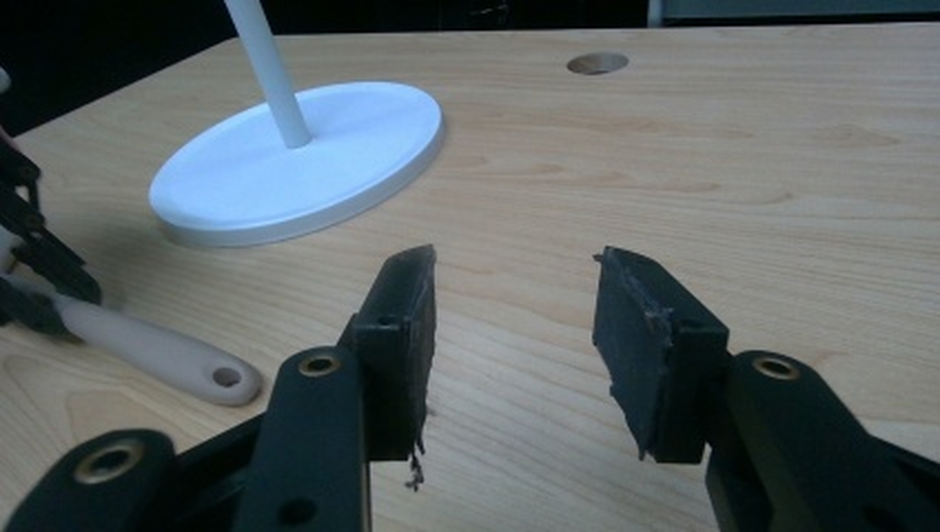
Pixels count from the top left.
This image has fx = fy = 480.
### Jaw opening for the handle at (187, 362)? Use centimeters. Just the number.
2

